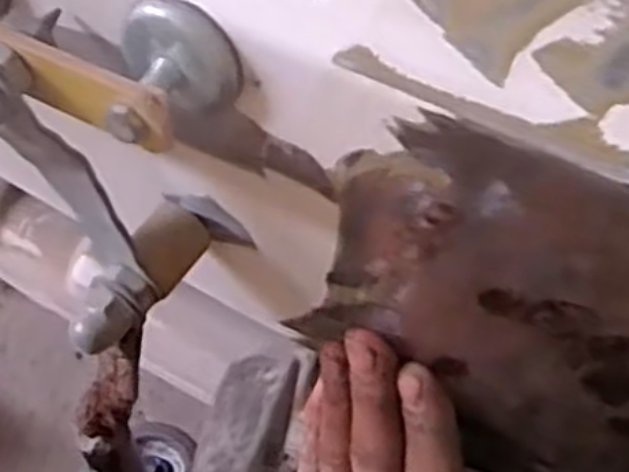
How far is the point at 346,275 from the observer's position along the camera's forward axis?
0.28 m

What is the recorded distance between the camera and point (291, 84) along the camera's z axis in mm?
233

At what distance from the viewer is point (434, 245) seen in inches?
10.05

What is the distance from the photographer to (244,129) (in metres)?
0.25

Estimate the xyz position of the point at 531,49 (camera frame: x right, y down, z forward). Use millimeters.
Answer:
(45, -39, 210)

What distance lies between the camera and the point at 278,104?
24.0 cm

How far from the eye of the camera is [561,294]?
0.817ft

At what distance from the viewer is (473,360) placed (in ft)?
0.95

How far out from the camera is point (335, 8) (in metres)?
0.22

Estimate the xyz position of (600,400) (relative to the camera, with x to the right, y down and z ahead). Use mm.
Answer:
(80, 47, 276)

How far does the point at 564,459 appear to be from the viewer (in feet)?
1.02

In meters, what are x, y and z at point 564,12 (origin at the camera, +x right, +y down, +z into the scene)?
(0.050, -0.046, 0.206)
